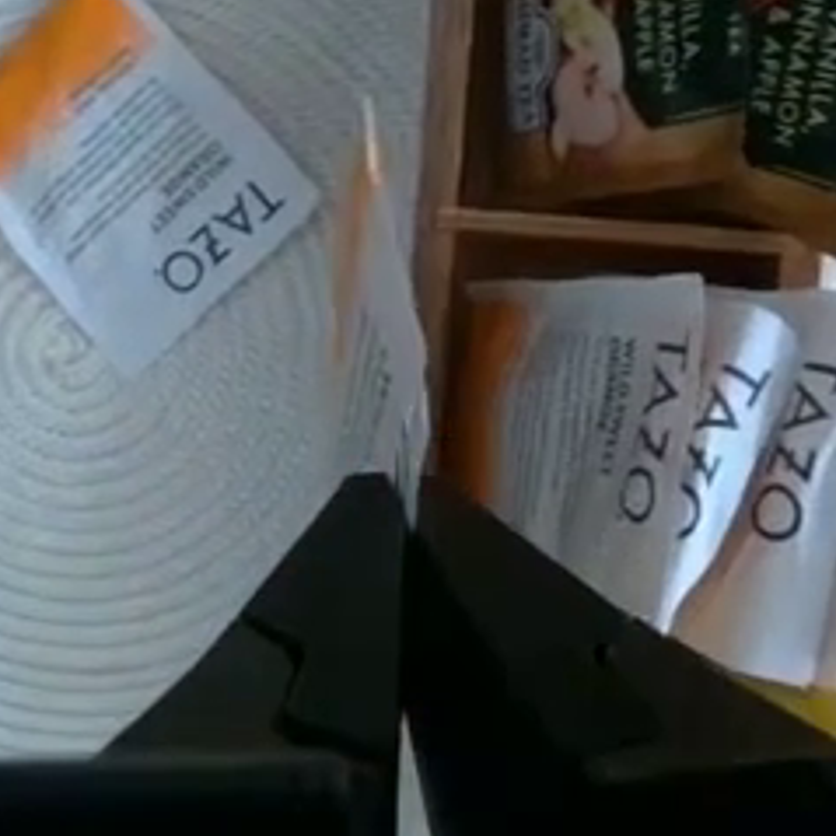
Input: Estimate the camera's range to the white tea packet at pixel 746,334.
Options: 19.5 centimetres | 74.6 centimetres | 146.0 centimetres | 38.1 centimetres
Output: 19.5 centimetres
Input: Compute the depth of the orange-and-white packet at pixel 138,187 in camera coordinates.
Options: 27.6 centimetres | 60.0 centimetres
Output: 27.6 centimetres
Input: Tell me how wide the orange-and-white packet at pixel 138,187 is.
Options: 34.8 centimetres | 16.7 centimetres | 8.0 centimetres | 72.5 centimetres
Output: 8.0 centimetres
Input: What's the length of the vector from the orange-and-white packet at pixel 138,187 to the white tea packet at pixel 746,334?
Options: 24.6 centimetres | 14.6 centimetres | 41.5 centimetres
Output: 14.6 centimetres
